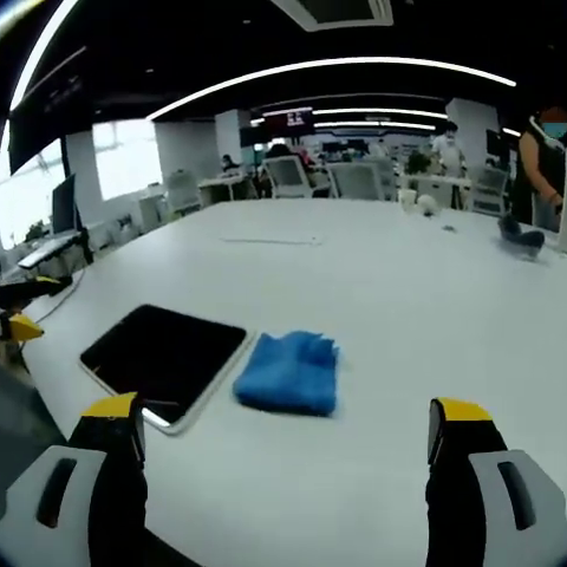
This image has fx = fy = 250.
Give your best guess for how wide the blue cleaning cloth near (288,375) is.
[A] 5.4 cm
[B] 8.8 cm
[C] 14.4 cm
B
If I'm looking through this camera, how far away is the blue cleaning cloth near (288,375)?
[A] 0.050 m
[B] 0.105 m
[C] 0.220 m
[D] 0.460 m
C
